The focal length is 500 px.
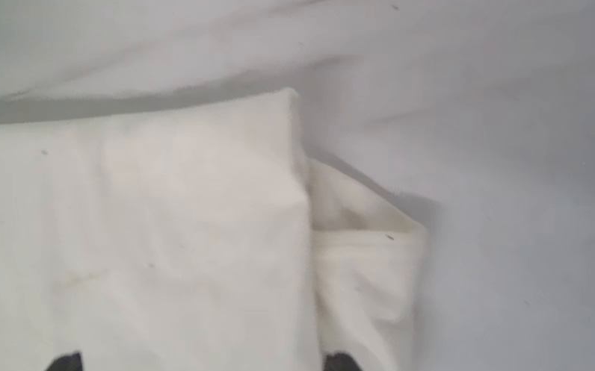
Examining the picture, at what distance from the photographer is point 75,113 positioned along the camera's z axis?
27.9 cm

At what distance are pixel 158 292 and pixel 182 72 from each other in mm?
111

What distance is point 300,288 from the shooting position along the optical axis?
25.0 centimetres

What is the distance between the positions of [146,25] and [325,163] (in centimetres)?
13.0

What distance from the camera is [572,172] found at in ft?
0.801

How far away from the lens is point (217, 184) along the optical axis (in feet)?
0.853

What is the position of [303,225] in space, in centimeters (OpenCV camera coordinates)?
(0.0, 1.6, 24.6)

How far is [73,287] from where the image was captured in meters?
0.265

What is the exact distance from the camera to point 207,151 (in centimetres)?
26.1

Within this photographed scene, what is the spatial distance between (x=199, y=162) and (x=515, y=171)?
0.479ft

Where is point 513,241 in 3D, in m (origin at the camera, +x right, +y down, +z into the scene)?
(0.088, 0.019, 0.244)

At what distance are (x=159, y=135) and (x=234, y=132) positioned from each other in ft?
0.143

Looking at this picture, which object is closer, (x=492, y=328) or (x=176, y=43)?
(x=492, y=328)

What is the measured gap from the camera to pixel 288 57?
26.6 cm

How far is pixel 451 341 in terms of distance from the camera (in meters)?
0.242

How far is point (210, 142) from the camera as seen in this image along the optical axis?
0.855 ft

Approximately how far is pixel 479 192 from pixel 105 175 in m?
0.187

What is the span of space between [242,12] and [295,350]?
16.4cm

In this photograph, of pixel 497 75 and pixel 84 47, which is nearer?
pixel 497 75

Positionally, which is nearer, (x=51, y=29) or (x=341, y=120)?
(x=341, y=120)

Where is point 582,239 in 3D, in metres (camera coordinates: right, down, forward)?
(0.113, 0.018, 0.241)
